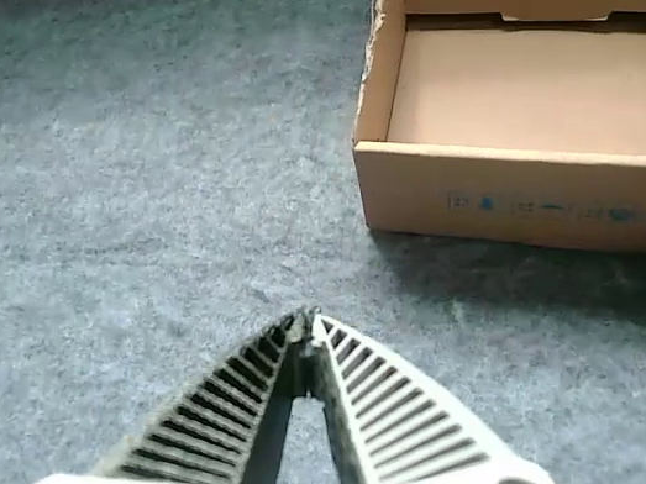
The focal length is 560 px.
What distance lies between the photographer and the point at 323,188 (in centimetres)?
24.9

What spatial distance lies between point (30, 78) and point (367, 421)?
1.033 feet

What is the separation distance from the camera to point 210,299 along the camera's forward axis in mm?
228

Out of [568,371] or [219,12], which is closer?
[568,371]

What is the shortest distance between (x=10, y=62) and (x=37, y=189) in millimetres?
111

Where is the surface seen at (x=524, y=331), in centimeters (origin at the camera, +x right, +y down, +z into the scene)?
(7.2, 3.2, 19.9)

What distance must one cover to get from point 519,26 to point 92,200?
0.227 metres

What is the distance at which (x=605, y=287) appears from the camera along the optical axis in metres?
0.203

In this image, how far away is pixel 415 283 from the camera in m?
0.216

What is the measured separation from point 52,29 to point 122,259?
190 millimetres

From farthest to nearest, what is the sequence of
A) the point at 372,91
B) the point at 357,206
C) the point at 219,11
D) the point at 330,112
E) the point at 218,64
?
the point at 219,11, the point at 218,64, the point at 330,112, the point at 357,206, the point at 372,91

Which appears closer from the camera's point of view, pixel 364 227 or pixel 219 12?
pixel 364 227

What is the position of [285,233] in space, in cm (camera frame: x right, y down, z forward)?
(-1.6, -0.3, 23.9)

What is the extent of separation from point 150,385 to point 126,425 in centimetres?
1.6

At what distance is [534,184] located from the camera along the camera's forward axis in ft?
0.604

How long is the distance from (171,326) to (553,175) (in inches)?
6.04

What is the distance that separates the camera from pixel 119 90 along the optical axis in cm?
30.7

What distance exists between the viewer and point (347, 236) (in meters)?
0.233

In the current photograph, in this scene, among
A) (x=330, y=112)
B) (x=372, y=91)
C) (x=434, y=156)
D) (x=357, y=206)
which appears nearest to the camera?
(x=434, y=156)

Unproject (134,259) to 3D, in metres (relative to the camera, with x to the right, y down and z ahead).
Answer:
(-0.082, 0.008, 0.246)

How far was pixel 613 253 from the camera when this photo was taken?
0.209 metres

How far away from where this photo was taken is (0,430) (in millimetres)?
214
